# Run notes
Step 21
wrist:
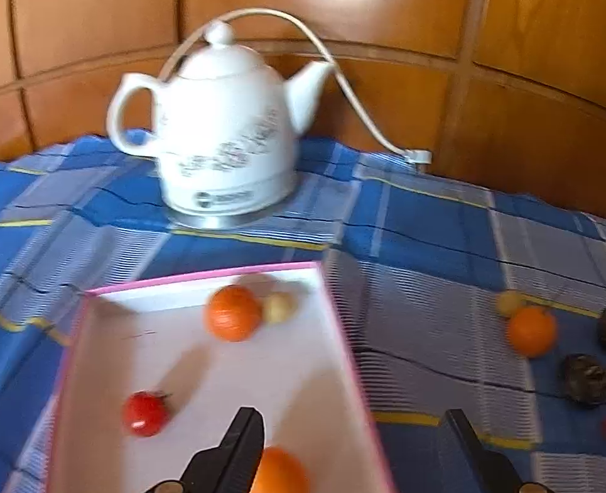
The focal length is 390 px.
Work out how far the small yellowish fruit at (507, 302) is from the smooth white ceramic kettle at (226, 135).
282mm
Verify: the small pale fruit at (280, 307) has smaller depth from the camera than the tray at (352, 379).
No
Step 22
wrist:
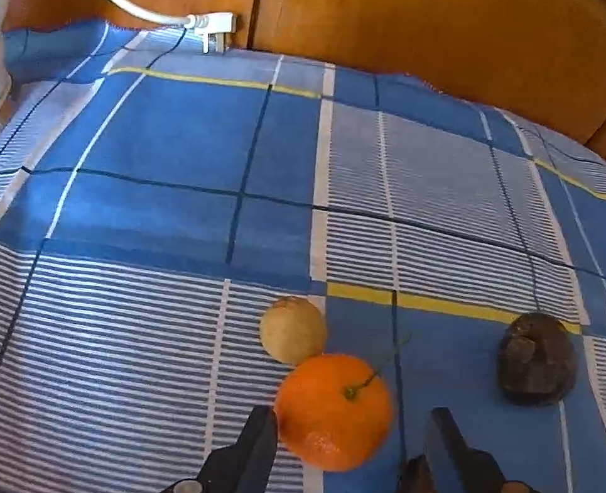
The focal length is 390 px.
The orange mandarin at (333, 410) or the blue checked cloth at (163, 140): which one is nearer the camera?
The orange mandarin
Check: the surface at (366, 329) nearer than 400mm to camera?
Yes
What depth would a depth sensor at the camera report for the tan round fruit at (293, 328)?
136mm
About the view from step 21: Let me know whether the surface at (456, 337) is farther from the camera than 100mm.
Yes
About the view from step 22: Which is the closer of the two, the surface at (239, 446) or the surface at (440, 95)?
The surface at (239, 446)
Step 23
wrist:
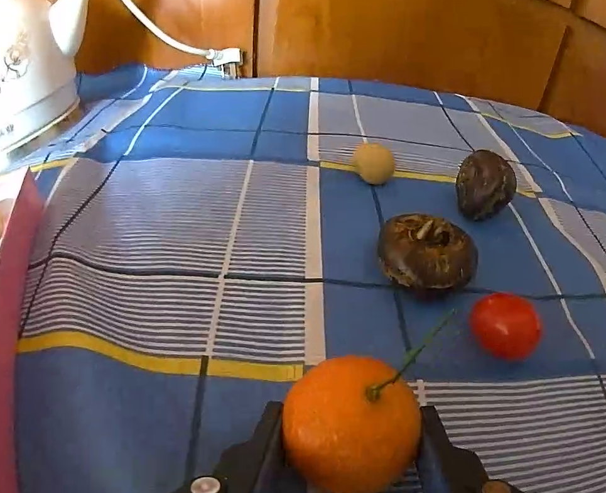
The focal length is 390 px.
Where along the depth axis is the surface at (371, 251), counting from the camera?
188mm
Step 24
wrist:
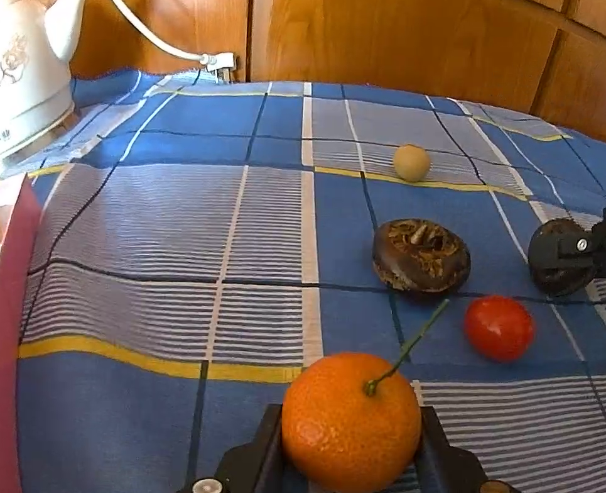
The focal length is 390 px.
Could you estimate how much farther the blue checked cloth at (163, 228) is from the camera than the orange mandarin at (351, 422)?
106mm
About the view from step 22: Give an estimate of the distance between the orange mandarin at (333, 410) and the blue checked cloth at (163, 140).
173mm
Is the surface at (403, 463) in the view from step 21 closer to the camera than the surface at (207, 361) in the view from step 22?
No
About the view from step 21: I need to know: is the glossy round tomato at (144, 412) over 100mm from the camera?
Yes
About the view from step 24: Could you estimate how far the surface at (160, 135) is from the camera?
284mm
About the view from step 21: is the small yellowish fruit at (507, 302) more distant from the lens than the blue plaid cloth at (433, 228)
No
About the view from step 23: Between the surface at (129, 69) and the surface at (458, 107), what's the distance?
390mm
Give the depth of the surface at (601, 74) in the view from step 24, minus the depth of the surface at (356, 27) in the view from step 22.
108mm
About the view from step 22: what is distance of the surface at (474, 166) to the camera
253mm
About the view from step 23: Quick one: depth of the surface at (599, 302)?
170mm
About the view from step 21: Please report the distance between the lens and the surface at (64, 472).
168mm
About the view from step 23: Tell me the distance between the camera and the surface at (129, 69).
416mm
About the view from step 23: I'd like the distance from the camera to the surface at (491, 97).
447mm
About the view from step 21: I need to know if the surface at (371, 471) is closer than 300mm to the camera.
Yes
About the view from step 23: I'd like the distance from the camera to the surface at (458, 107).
373mm
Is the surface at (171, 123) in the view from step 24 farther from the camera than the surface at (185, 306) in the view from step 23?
Yes
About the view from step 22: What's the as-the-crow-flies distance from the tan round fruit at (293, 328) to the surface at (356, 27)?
278mm
